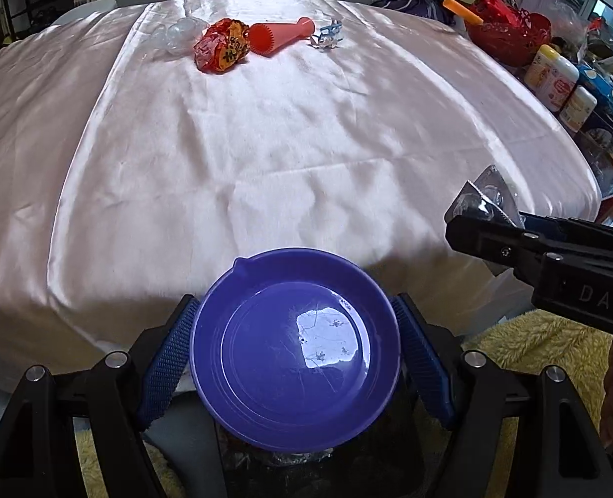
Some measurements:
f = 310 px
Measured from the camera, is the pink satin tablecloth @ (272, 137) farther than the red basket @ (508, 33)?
no
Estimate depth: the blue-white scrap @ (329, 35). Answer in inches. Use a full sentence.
From where the picture was taken, the blue-white scrap @ (329, 35) is about 11.5 inches away.
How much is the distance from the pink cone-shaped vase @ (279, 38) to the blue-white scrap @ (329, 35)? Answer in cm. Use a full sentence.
In the real scene, the pink cone-shaped vase @ (279, 38) and the blue-white scrap @ (329, 35) are separated by 6.7 centimeters, point to point.
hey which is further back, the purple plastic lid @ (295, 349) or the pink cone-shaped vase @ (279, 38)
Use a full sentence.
Of the purple plastic lid @ (295, 349) and the pink cone-shaped vase @ (279, 38), the one sitting further away is the pink cone-shaped vase.
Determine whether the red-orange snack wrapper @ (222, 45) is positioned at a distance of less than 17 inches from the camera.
yes
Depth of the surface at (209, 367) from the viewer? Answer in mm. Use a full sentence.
Looking through the camera, the surface at (209, 367) is about 99 millimeters away.
